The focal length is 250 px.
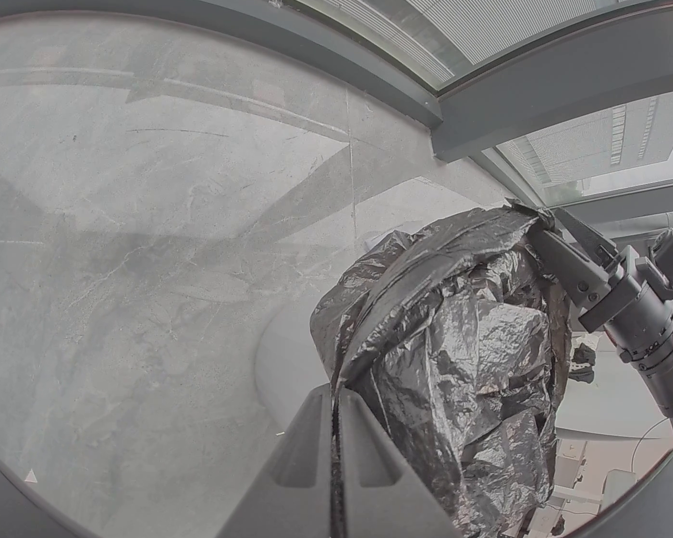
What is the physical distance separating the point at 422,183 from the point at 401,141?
89 mm

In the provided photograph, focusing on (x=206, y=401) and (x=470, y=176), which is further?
(x=470, y=176)

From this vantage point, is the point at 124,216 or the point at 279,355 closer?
the point at 124,216

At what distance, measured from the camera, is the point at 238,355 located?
0.846ft

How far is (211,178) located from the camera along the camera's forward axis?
9.63 inches

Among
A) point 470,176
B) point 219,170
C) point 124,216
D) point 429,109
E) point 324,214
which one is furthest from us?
point 470,176

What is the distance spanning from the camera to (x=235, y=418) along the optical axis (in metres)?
0.250

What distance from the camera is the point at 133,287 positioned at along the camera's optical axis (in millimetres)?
200

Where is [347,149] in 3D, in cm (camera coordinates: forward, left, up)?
(35.4, -1.7, 18.1)

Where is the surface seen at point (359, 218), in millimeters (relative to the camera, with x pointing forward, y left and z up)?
(360, -34, 73)

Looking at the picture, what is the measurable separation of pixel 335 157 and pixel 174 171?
21.5cm

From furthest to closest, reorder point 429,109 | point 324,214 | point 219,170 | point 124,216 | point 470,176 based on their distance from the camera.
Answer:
1. point 470,176
2. point 429,109
3. point 324,214
4. point 219,170
5. point 124,216

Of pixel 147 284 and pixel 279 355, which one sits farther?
pixel 279 355

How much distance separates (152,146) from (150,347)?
0.209 m

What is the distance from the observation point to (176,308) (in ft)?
0.735

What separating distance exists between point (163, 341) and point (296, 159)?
264 mm

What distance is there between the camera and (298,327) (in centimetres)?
29.6

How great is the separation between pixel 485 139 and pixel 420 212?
20.3cm

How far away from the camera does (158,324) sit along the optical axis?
0.698 feet

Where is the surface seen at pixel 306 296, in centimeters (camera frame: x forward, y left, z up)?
(30.9, 3.8, -3.5)

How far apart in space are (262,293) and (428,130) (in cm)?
49.7

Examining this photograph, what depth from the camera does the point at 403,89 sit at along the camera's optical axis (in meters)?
0.398

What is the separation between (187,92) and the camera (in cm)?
22.4
